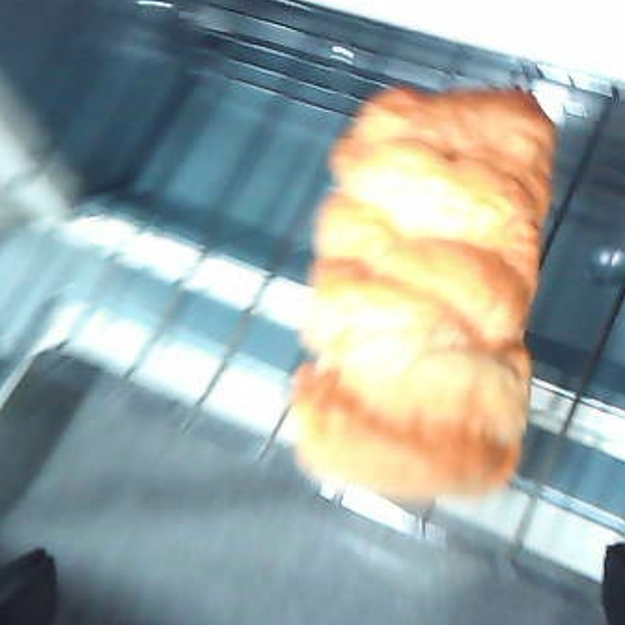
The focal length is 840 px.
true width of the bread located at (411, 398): 5 cm
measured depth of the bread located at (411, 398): 18 cm
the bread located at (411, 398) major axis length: 9 cm
